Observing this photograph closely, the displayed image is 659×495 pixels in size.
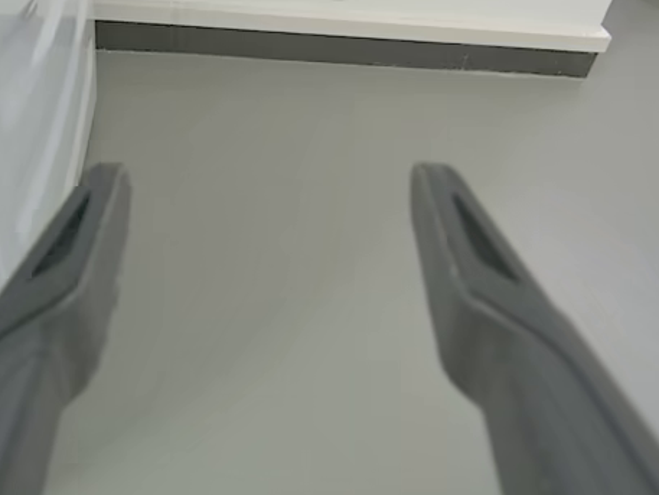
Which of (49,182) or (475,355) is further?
(49,182)

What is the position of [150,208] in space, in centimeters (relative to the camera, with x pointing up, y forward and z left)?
(4.1, 73.7, 18.8)

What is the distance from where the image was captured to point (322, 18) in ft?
2.964

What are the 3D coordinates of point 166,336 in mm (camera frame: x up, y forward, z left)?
(-78, 635, 145)

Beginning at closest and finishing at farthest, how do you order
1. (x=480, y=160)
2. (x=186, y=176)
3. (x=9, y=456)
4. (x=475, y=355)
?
(x=9, y=456) → (x=475, y=355) → (x=186, y=176) → (x=480, y=160)

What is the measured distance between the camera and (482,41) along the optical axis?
3.136ft

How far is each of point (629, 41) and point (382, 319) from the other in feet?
2.390

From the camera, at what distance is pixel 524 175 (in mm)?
866

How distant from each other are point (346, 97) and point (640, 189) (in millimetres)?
370

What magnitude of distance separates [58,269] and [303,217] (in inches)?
26.56

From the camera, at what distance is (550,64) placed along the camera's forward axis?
100.8 cm

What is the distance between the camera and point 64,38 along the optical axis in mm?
573

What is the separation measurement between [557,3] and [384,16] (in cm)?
23.1

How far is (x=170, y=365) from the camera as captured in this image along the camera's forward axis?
0.618m

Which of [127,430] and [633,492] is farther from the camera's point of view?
[127,430]

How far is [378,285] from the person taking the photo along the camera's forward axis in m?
0.717

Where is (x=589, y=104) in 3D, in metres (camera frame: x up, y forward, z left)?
(0.197, 0.990, -0.353)

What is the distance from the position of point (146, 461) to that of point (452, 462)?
23.9cm

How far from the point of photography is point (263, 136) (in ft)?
2.771

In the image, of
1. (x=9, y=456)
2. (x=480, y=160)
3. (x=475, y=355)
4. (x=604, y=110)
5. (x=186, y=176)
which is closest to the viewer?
(x=9, y=456)

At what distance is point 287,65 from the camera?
952mm

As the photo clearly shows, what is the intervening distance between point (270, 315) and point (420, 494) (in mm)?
197

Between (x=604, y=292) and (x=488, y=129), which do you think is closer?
(x=604, y=292)
